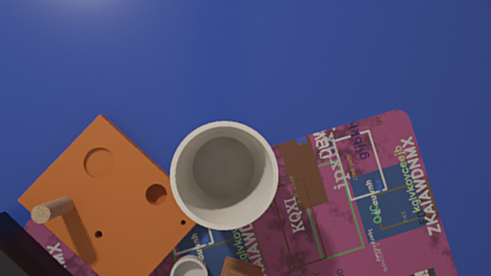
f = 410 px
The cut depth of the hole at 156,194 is 1.3cm.
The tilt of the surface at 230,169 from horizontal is 0 deg.
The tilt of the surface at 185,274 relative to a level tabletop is 0 deg.
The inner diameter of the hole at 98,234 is 0.6cm.
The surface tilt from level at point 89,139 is 0 deg.
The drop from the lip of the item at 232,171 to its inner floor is 8.4cm.
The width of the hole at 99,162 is 2.5cm.
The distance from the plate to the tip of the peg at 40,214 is 4.6cm.
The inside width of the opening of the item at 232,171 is 6.4cm.
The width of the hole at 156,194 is 1.8cm.
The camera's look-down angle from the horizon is 86 deg.
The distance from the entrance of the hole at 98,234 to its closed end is 1.3cm.
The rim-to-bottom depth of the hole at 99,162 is 0.3cm.
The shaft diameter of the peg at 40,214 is 1.3cm.
